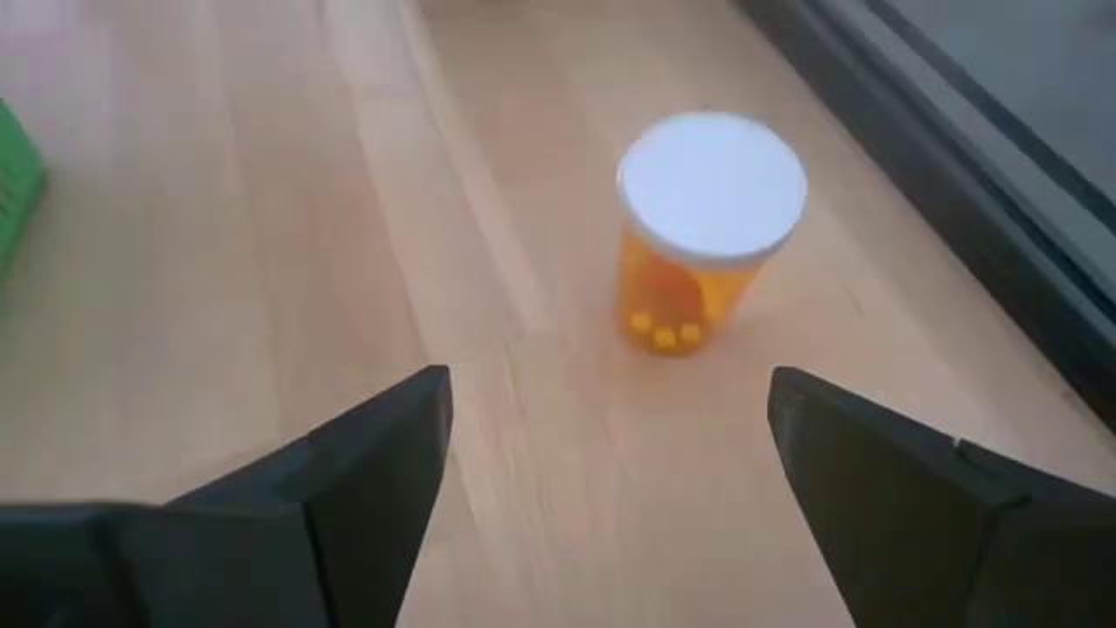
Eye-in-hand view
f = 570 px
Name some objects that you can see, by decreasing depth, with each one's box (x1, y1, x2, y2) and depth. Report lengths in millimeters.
- black metal frame: [738, 0, 1116, 429]; 199 mm
- orange pill bottle: [616, 112, 807, 356]; 138 mm

